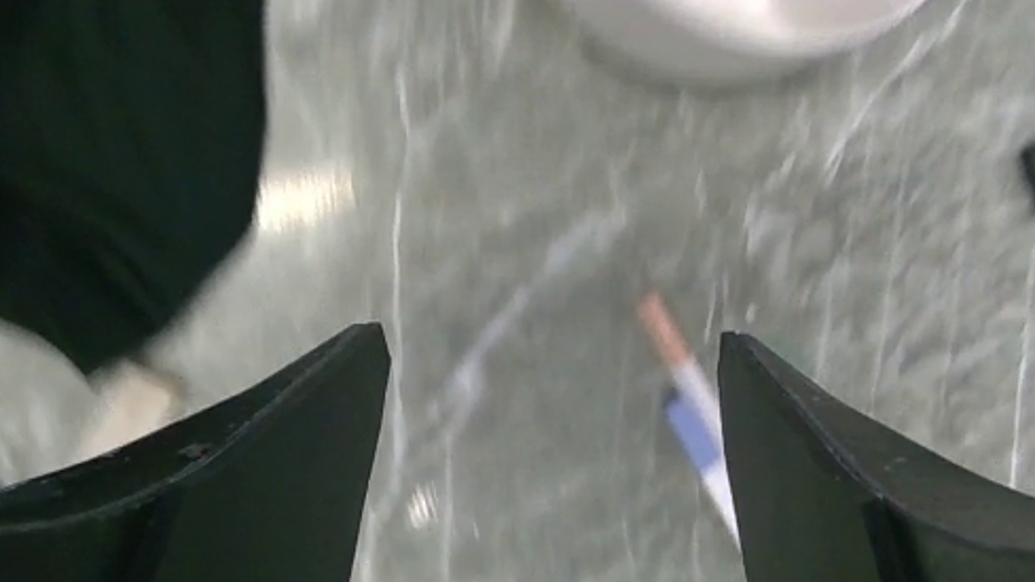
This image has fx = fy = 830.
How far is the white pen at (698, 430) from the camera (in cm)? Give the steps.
Physical span ~ 10.2 cm
Opposite edges: (660, 294), (724, 524)
Span in the image = sqrt((724 - 660)**2 + (524 - 294)**2) = 239 px
Distance from the camera = focal length * physical span / span in the image = 830 * 10.2 / 239 = 35.4 cm
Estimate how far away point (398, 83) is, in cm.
31.9
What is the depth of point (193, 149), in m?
0.292
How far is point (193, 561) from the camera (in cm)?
7.8
